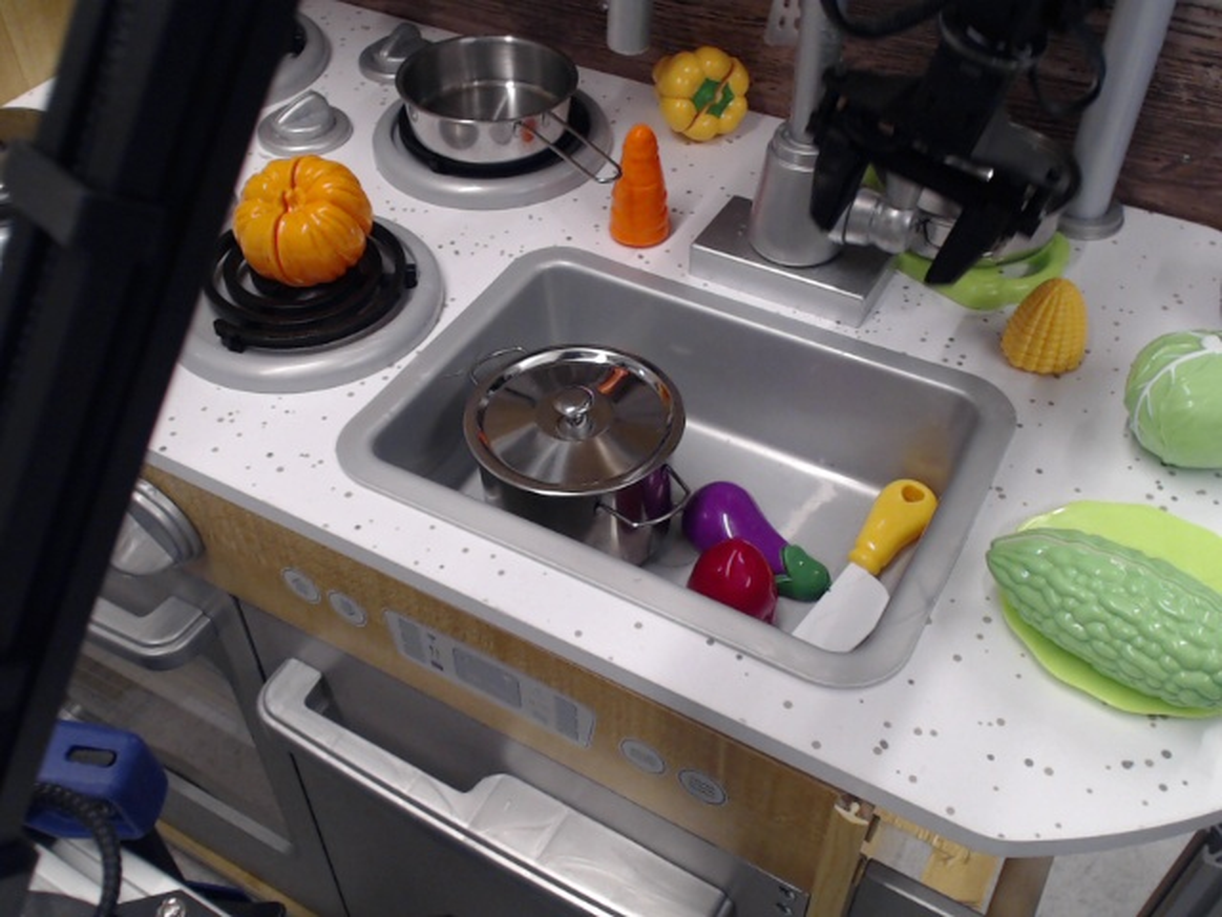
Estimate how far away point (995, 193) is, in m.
0.46
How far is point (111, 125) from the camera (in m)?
0.16
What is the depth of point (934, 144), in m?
0.45
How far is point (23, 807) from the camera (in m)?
0.20
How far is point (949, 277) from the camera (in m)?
0.49
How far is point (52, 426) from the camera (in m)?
0.17
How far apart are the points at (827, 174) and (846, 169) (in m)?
0.01
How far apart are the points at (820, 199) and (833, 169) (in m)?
0.02
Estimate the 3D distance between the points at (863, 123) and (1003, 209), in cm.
6.7
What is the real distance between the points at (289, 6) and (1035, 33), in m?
0.33
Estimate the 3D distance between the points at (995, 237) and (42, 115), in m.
0.38
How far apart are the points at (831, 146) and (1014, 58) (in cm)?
8.3
